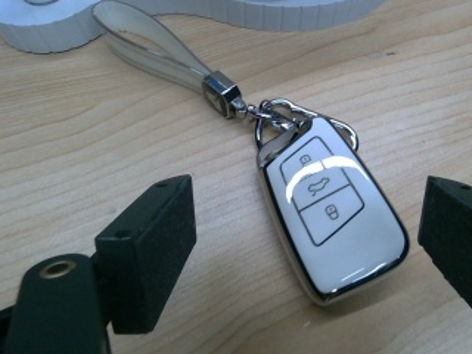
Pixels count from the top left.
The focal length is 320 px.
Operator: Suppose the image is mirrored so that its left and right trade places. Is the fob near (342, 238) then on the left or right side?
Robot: Left.
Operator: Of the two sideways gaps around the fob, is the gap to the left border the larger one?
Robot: Yes.
